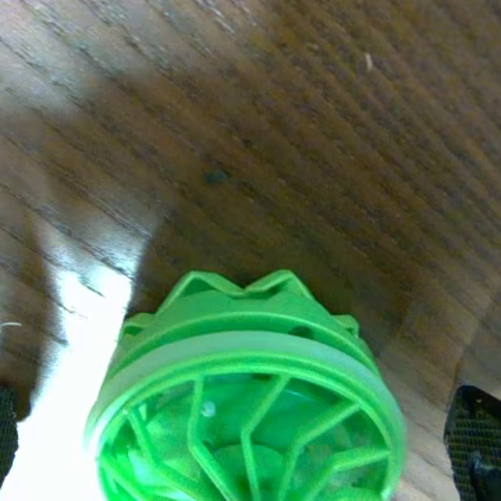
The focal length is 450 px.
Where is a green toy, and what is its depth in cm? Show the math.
Pixel: (247, 412)
Endpoints: (101, 388), (384, 384)
Size in pixels = sqrt((384 - 101)**2 + (388 - 384)**2) = 283 px
Real size ~ 4.2 cm
Depth = focal length * real size / size in pixels = 450 * 4.2 / 283 = 6.7 cm
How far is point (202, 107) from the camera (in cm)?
6.7
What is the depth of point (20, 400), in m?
0.10
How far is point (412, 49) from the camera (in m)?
0.06
